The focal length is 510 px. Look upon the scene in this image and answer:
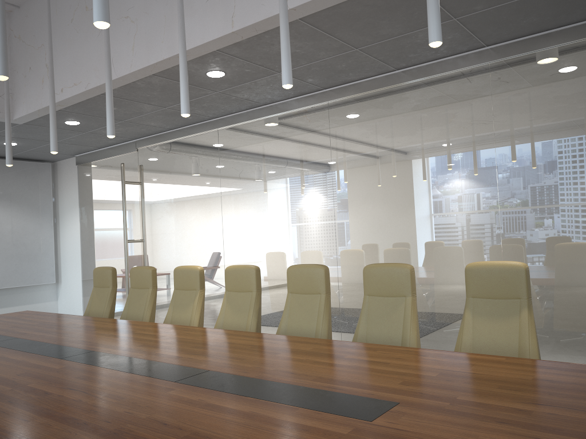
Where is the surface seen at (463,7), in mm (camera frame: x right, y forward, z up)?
(1436, 4265, 1782)

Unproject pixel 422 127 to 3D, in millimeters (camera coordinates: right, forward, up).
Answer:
(1448, 5693, 1037)

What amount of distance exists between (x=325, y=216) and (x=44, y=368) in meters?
3.94

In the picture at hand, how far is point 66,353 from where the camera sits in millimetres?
3688

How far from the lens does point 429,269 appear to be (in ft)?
18.5

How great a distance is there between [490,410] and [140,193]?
770 cm

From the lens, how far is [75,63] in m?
6.06

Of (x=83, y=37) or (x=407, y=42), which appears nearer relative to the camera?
(x=407, y=42)

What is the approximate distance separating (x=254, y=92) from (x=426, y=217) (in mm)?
2638

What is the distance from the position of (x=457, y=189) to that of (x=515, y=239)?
788 mm

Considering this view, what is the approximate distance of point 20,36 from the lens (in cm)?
690

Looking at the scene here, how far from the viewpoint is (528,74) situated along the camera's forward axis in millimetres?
5017

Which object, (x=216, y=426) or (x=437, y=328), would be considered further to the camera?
(x=437, y=328)

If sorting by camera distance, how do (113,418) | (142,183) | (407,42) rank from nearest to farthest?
(113,418) < (407,42) < (142,183)

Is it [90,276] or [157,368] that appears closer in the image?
[157,368]

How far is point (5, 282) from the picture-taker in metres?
9.65

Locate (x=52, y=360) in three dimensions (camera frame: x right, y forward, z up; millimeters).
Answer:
(-1648, 3483, -968)

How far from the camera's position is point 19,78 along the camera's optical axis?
273 inches

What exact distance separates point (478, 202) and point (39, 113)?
5.68 meters

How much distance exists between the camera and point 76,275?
10184mm

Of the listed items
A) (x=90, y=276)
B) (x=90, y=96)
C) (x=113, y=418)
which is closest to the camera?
(x=113, y=418)

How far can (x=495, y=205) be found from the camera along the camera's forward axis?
522cm

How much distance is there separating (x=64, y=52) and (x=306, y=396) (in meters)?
5.57
